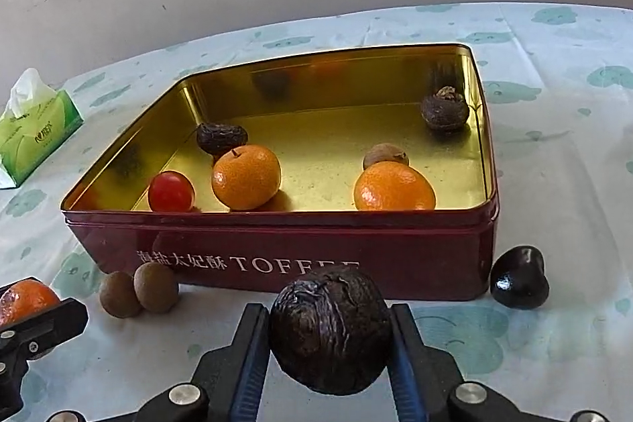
1. Do you know how wide the dark wrinkled fruit is, in centimetres? Tell me briefly.
About 3.4 centimetres across.
2. From where this photo was taken, how far away is the dark wrinkled fruit, in centimetres? Tell me briefly.
Around 10.1 centimetres.
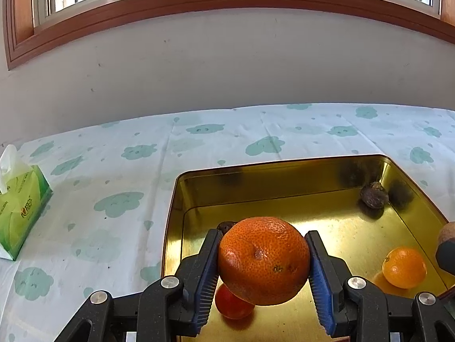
3. Do you know how wide the mandarin is, in centimetres? Tell me briefly.
About 4.0 centimetres across.
4. From where this photo was taken, how far away is the mandarin, in centimetres? Tell me briefly.
Around 9.4 centimetres.
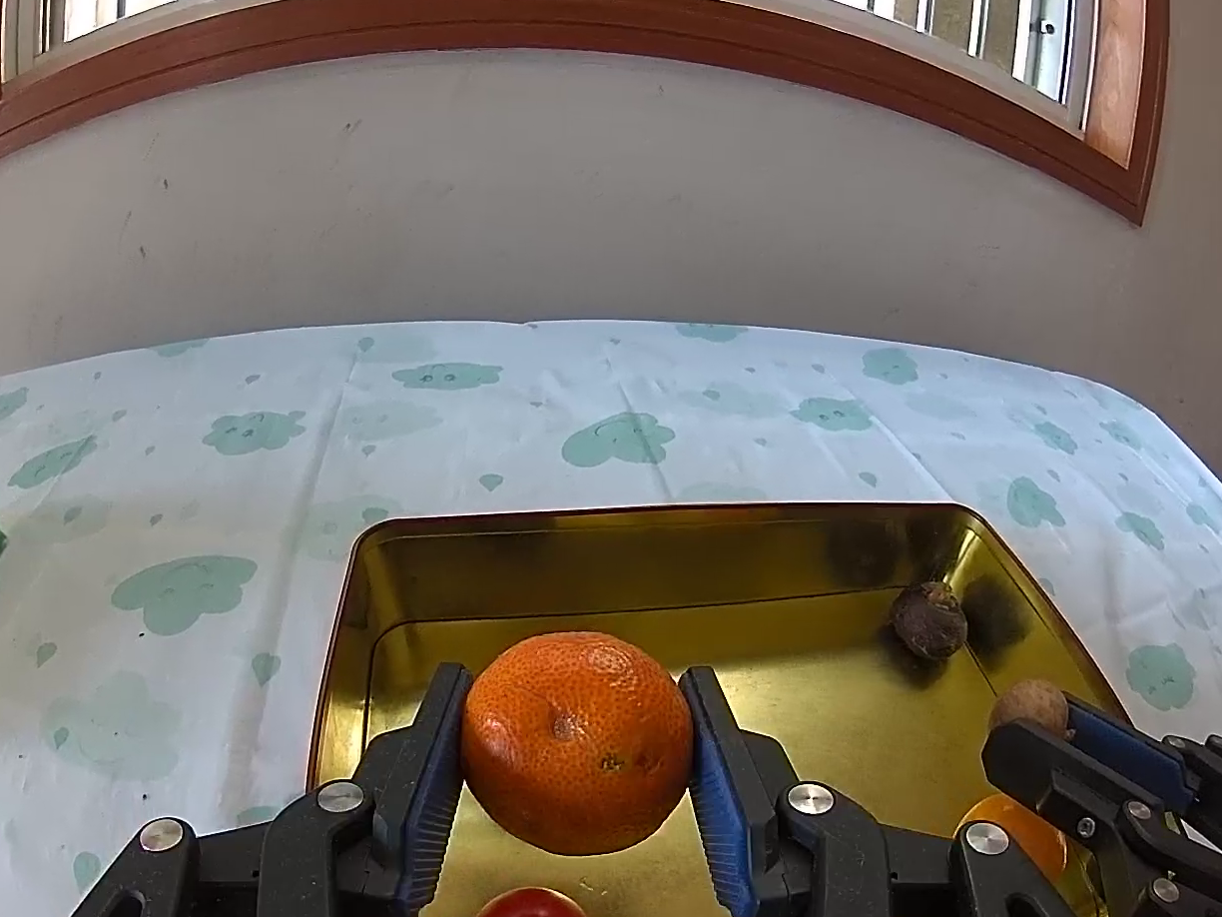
5. Do you know how wide the big orange is, in centimetres? Tell me briefly.
About 4.0 centimetres across.
6. From where this photo was taken, how far away is the big orange, in centimetres? Tell me briefly.
Around 9.3 centimetres.
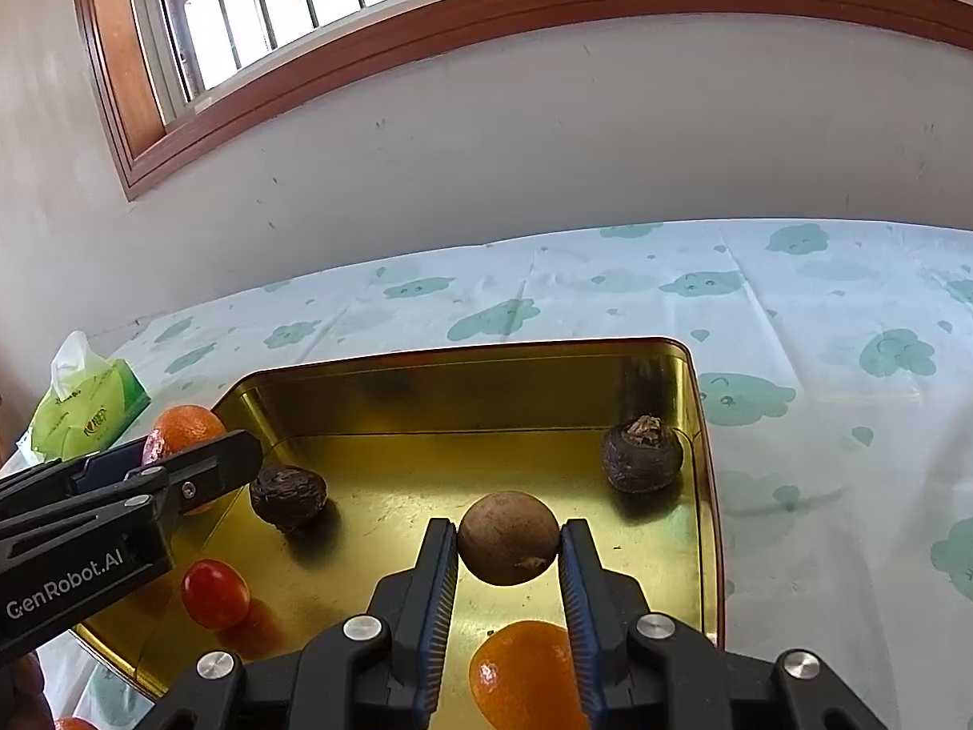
7. Do you know how wide the small brown round fruit at pixel (510, 537) is, in centimetres? Tell me briefly.
About 2.5 centimetres across.
8. From where this photo was taken, how far away is the smaller orange fruit at pixel (530, 685), in centimetres? Tell me briefly.
Around 11.5 centimetres.
